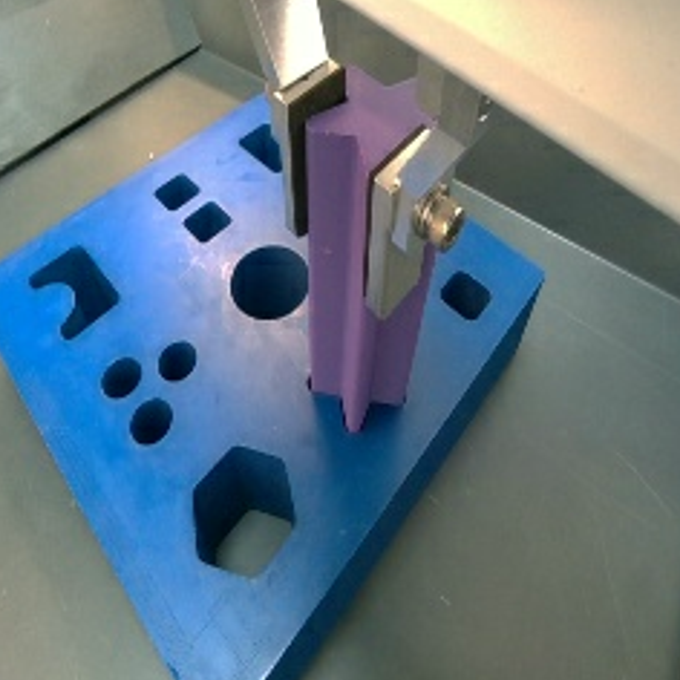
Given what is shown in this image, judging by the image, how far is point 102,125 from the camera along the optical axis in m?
0.406

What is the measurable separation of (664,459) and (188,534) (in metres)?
0.245

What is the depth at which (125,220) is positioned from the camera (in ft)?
0.878

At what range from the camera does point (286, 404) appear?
0.675 ft

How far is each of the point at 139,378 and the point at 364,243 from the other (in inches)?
5.67

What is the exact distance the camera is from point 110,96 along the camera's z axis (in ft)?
1.375

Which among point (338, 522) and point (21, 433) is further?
point (21, 433)

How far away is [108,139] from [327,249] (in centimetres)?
34.0

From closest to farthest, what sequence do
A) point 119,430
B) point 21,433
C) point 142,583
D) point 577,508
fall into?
point 142,583
point 119,430
point 577,508
point 21,433

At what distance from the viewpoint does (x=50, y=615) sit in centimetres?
20.8

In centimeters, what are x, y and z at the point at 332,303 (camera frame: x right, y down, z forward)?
(-0.3, -1.0, 16.3)

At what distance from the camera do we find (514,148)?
326mm

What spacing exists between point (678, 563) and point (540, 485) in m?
0.065

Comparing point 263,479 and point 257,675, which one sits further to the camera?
point 263,479

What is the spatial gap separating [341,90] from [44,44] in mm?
393

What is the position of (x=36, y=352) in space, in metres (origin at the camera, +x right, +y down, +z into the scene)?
(-0.152, 0.005, 0.220)

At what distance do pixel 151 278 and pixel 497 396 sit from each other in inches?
8.01

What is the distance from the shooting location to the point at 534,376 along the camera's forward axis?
27.2 cm

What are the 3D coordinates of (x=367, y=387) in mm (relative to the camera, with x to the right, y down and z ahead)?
(11, 14, 183)

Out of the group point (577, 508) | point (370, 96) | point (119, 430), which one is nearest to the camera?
point (370, 96)

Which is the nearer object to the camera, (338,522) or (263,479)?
(338,522)

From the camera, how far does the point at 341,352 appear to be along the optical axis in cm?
17.9

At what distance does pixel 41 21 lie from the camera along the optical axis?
1.276 ft
